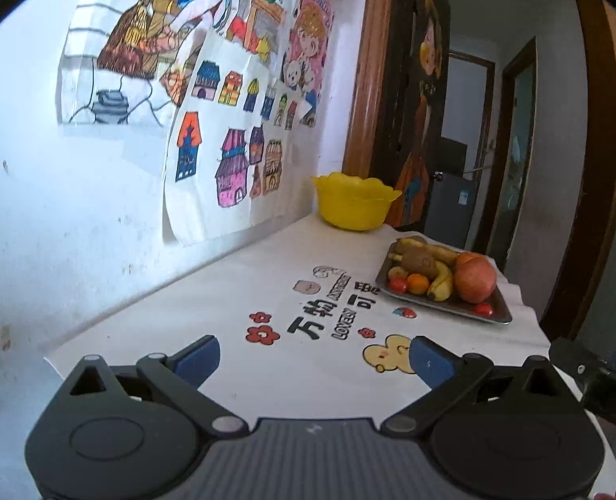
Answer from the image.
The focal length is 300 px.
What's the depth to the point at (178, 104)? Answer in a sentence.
That's 263 millimeters.
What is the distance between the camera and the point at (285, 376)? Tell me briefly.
Looks like 213 millimeters.
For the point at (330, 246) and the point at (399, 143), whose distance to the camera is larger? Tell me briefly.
The point at (399, 143), by depth.
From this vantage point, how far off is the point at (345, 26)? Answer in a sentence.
It's about 675 millimeters away.
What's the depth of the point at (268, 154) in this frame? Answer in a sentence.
That's 499 millimeters.
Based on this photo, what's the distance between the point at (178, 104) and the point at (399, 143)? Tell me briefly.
Roughly 946 millimeters.
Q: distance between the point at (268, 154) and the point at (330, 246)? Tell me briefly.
Around 203 millimeters.
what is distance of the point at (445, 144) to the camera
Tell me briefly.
Close to 2171 millimeters.
